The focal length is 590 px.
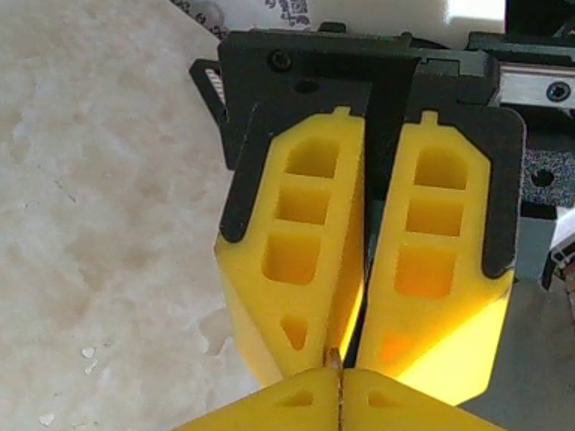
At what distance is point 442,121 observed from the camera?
12.4 cm

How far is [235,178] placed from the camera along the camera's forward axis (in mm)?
127

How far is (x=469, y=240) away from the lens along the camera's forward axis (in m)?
0.109

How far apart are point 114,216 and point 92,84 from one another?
0.464ft

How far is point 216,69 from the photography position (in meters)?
0.618

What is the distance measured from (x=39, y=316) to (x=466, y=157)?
33.2cm

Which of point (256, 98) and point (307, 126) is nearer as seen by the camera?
point (307, 126)

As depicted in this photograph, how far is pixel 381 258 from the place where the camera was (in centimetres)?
11.1

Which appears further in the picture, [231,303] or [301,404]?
[231,303]

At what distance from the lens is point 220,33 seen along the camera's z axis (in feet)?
2.515

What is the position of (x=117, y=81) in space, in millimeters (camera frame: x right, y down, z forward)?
(-155, -123, 548)

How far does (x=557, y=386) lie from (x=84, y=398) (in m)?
0.538

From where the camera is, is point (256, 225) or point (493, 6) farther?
point (493, 6)

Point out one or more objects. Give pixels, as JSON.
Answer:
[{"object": "key", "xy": [337, 364]}]

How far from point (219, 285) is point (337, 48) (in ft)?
1.150

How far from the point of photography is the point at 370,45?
0.469 ft

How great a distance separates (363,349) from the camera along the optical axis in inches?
4.05

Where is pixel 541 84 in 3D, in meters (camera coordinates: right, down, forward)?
(0.064, -0.033, 0.143)
